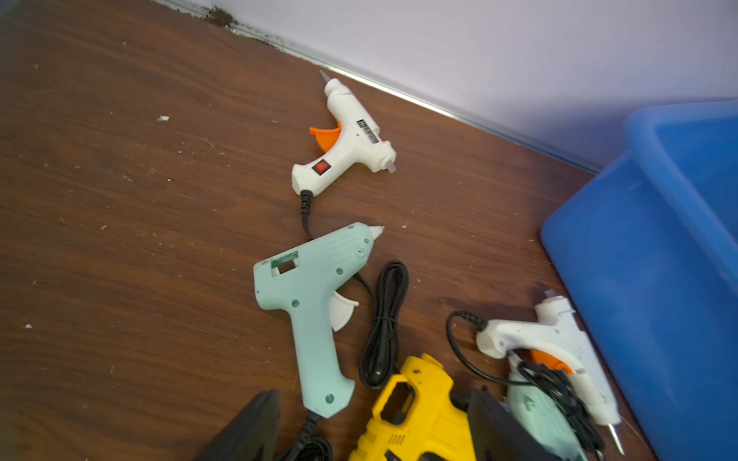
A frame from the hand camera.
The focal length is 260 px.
Which of the point at (108, 203) and the yellow glue gun at (414, 415) is at the front, depth-wise?
A. the point at (108, 203) B. the yellow glue gun at (414, 415)
B
Give me the range from the camera to the point at (113, 136).
A. 0.145 meters B. 0.222 meters
B
Give the depth of the point at (662, 196) relative to the camera.
A. 0.175 meters B. 0.270 meters
A
I need to know which is nearer the camera, the point at (77, 249) or the point at (152, 123).
A. the point at (77, 249) B. the point at (152, 123)
A
What is the depth value of the point at (572, 140)?
A. 0.212 meters B. 0.355 meters
B
The point at (483, 131) is how far from the camera?
A. 0.358 meters B. 0.236 meters
A
